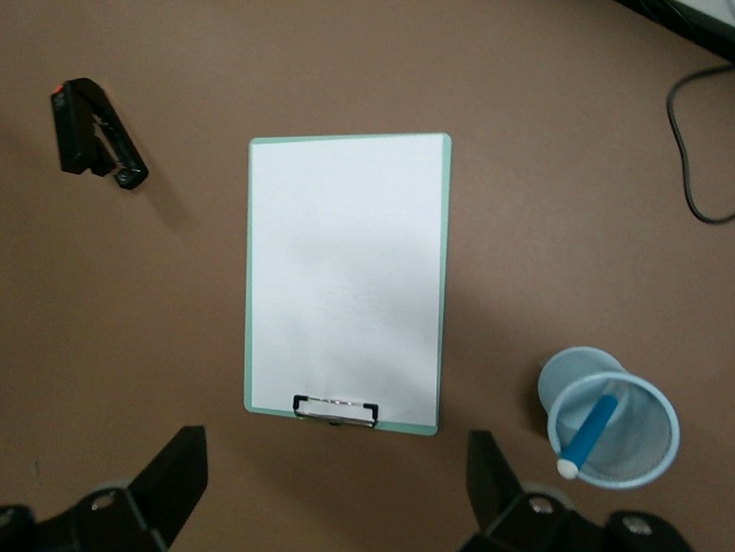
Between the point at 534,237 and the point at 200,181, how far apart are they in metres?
0.374

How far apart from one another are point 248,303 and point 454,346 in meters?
0.233

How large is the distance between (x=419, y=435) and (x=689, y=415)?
251 mm

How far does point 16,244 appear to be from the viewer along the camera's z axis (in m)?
0.587

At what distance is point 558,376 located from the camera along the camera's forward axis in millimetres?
377

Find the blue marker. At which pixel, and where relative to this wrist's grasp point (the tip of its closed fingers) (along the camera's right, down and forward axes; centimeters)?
[592,430], offset (18.6, 6.1, 18.5)

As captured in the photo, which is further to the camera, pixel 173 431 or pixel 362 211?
pixel 173 431

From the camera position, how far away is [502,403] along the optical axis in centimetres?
44.3

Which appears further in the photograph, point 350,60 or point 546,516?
point 350,60

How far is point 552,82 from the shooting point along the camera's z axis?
41.8 centimetres

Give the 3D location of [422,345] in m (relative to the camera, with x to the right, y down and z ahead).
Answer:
(0.053, 0.069, 0.456)

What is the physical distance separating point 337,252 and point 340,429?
0.193m

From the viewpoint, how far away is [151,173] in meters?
0.531

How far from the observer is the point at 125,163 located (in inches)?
20.42

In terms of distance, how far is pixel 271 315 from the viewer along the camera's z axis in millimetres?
498

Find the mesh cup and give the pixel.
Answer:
[664, 443]

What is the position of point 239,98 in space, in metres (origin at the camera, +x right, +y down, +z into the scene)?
(-0.147, -0.202, 0.498)

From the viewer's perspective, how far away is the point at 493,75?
0.431m
